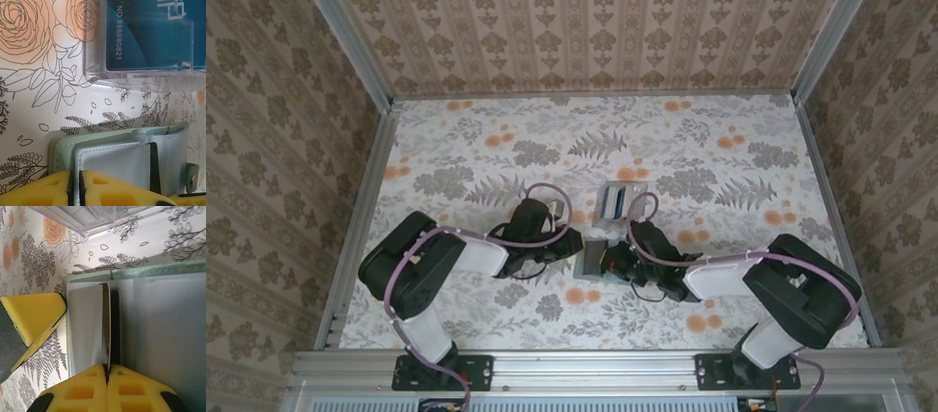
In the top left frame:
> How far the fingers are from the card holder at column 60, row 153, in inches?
0.5 in
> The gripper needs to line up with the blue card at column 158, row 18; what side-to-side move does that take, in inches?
right 1.5 in
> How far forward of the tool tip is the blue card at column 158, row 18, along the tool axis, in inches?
1.4 in
